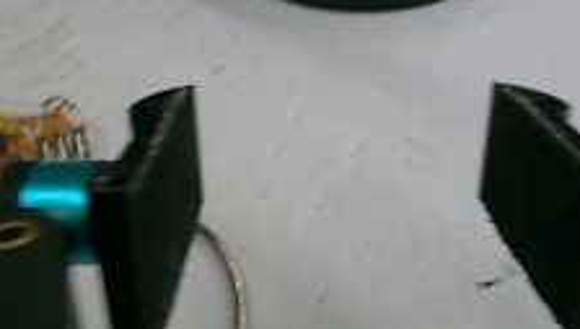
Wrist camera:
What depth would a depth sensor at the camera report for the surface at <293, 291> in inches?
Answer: 7 in
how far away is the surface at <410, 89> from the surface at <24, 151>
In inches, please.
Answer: 6 in
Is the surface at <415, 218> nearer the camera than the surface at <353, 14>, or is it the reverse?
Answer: the surface at <415, 218>
